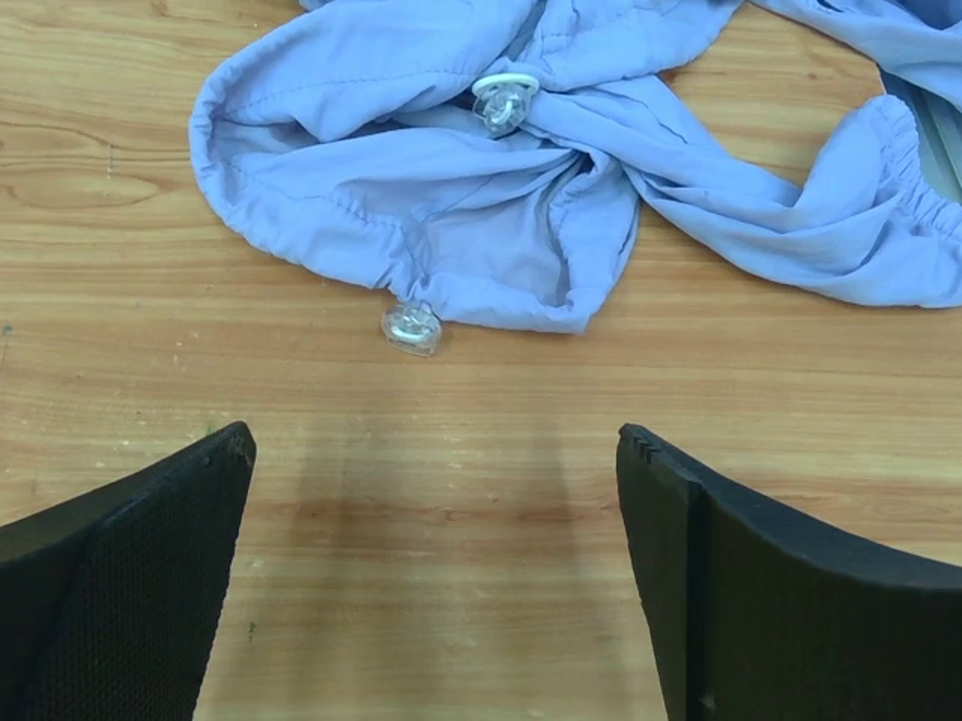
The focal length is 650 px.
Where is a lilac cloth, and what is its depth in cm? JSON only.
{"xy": [358, 176], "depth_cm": 19.4}
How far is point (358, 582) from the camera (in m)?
0.173
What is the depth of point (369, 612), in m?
0.170
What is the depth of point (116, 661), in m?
0.090
